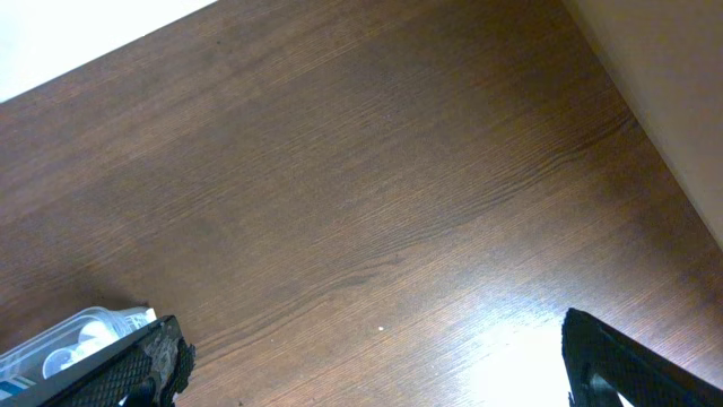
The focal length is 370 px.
Prompt: Need depth of the container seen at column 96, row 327 from the camera.
A) 21.2 centimeters
B) 34.0 centimeters
C) 87.8 centimeters
D) 54.7 centimeters
Response: B) 34.0 centimeters

Prompt: left shift needed to align gripper with the container?
A) No
B) Yes
Response: B) Yes

